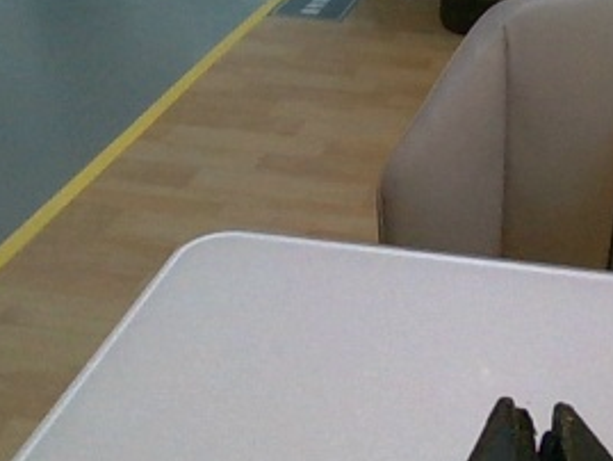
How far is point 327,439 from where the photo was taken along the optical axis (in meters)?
0.606

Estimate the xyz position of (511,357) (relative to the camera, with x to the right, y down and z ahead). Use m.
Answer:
(0.155, 0.096, 0.672)

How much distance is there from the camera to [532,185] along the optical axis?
84.5 cm

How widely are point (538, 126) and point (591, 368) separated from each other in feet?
0.873

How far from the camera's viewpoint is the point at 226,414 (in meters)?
0.637

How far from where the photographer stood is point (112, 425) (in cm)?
63.6

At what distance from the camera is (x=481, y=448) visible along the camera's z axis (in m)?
0.088

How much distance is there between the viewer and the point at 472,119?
32.30 inches

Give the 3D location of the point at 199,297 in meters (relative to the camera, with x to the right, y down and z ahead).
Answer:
(-0.085, 0.055, 0.768)

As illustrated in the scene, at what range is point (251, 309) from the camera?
2.463 feet

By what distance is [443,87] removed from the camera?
83.3cm

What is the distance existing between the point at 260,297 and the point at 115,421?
171 mm

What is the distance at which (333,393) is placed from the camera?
64.8cm

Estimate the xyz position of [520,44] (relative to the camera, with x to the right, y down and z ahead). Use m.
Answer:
(0.194, -0.169, 0.809)
